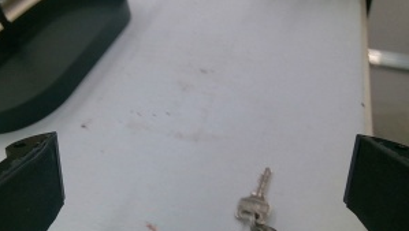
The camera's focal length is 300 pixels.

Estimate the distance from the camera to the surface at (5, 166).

65 mm

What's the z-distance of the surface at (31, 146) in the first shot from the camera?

77 mm

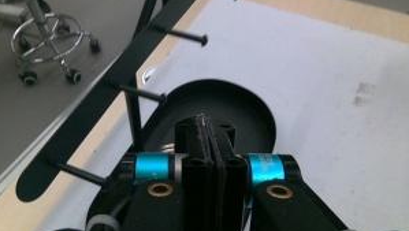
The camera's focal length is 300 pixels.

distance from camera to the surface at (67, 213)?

320 mm

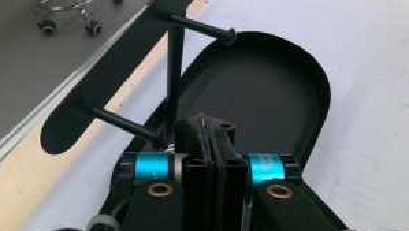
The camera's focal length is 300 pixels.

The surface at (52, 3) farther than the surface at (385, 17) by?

856 mm

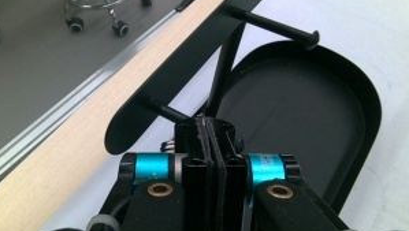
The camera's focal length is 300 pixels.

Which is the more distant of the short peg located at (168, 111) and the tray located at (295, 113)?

The tray

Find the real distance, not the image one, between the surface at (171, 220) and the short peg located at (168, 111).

59 mm

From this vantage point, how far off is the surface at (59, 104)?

1112 mm

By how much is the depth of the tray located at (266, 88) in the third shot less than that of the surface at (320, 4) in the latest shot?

74 mm

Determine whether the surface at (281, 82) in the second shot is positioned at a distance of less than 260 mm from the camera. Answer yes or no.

No

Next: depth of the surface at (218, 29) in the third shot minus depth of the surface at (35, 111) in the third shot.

-936 mm

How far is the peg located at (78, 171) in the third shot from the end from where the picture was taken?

159 mm

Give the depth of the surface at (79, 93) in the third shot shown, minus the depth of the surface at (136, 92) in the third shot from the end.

-74 mm

